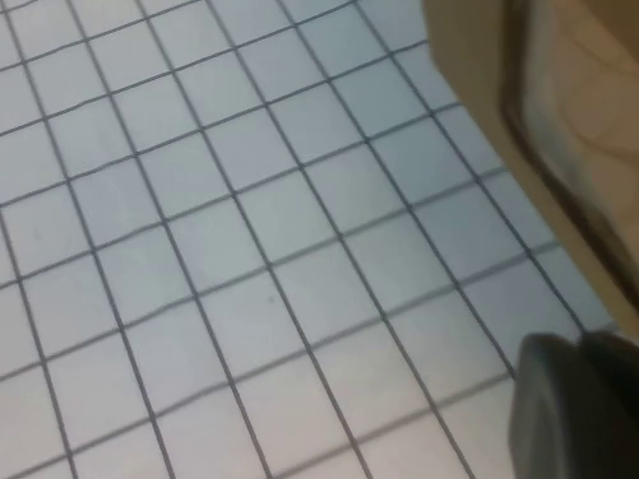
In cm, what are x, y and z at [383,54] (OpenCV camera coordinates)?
(3.9, -11.3, 47.3)

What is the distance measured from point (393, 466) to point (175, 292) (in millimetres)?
138

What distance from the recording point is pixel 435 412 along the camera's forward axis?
0.36 metres

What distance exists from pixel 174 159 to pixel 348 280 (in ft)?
0.41

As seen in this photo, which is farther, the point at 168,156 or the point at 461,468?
the point at 168,156

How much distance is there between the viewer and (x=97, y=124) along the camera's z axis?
450mm

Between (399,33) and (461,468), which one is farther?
(399,33)

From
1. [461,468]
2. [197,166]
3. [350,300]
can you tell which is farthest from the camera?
[197,166]

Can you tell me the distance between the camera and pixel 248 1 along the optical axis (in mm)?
502

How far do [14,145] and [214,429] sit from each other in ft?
0.70

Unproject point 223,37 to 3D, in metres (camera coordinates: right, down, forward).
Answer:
(-0.060, -0.128, 0.486)

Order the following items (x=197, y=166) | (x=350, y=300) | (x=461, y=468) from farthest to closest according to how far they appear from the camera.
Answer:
(x=197, y=166)
(x=350, y=300)
(x=461, y=468)

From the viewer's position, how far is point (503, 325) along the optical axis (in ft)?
1.24

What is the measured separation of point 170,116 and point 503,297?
21.6 centimetres

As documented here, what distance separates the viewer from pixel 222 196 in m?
0.42

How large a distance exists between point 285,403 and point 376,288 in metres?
0.07

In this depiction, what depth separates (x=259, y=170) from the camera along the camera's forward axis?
0.43 m

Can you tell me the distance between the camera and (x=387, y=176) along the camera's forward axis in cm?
42.5

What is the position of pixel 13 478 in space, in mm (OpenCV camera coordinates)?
(-139, 109, 344)

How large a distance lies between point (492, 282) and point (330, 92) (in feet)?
0.50

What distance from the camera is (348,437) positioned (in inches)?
13.80

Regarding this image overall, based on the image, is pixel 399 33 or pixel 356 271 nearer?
pixel 356 271

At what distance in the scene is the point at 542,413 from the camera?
0.342 ft
